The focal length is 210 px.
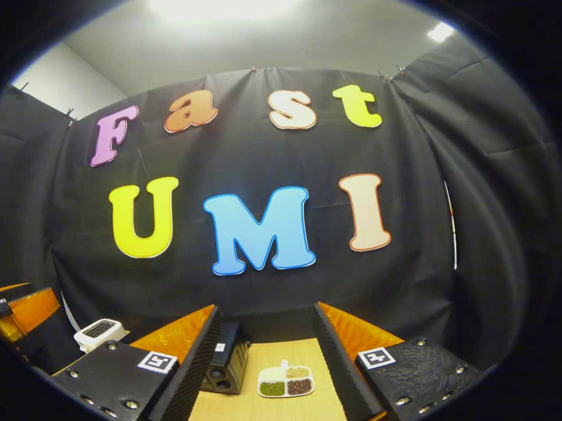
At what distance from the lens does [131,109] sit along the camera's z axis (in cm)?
63.6

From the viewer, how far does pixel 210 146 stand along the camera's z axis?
0.639m

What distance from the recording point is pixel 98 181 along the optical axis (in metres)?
0.569

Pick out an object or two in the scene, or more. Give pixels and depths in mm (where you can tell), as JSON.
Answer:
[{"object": "oven", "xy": [228, 364], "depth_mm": 322}, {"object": "white toaster", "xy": [99, 332]}]

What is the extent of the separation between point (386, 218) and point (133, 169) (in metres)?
0.951

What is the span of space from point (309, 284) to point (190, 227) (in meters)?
0.441

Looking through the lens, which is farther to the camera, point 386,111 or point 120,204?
point 386,111

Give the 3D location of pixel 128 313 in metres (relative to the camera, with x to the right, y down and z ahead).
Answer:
(-0.581, 0.445, 0.522)

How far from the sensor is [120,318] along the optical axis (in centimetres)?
49.6

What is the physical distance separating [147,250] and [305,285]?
55.7 cm

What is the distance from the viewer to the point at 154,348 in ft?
0.218

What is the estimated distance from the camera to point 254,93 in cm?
69.1

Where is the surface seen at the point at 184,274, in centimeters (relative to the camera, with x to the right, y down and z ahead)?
(-31.8, 23.9, 59.2)

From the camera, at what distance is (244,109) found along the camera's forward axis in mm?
672

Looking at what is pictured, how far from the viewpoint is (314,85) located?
719 millimetres

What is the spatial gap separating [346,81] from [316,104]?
27.1cm
